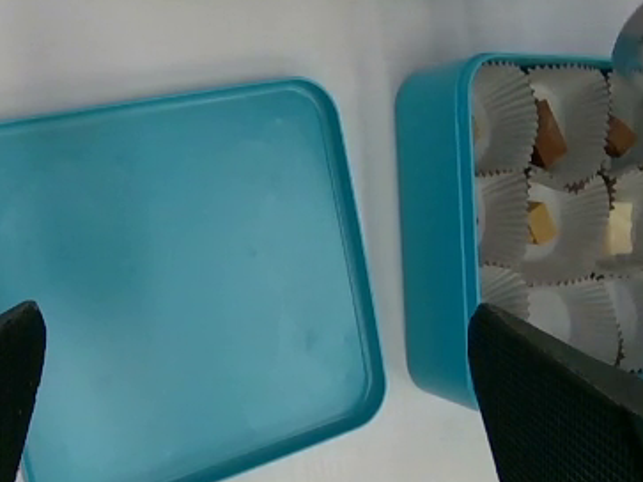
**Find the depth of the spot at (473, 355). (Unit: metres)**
About 0.151 m.

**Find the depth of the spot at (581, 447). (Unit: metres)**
About 0.101 m.

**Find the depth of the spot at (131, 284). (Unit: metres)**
About 0.322 m.

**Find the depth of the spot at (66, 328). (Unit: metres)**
About 0.309 m.

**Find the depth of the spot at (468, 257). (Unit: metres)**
About 0.344 m.

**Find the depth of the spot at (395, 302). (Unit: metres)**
About 0.391 m.

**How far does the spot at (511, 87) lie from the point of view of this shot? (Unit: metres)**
About 0.391 m.

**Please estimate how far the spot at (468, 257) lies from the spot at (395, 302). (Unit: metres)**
About 0.061 m.

